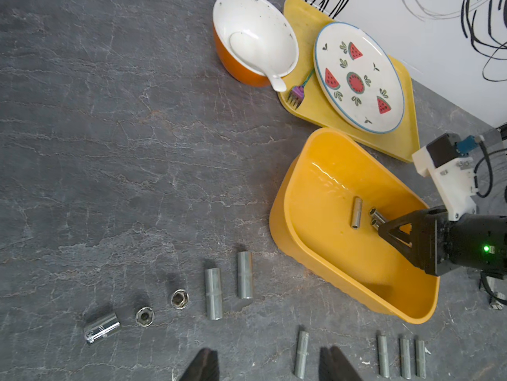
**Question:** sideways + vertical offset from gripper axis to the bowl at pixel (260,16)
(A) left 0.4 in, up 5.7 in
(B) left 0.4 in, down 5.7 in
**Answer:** (A)

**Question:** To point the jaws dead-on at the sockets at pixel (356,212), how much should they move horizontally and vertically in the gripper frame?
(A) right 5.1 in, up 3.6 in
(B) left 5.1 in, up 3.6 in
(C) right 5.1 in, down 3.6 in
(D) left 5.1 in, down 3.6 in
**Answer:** (C)

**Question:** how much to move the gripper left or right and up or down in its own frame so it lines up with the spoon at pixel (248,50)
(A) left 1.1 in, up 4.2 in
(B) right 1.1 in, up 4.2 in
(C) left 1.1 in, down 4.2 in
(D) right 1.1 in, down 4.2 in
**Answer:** (A)

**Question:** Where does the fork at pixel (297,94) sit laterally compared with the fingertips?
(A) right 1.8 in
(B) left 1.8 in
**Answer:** (A)

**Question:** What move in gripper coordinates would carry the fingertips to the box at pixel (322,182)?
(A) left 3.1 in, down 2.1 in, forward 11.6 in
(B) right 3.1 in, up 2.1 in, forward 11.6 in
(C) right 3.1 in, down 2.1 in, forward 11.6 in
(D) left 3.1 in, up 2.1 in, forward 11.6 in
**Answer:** (C)

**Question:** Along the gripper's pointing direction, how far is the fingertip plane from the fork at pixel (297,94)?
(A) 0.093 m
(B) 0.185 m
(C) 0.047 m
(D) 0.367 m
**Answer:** (D)

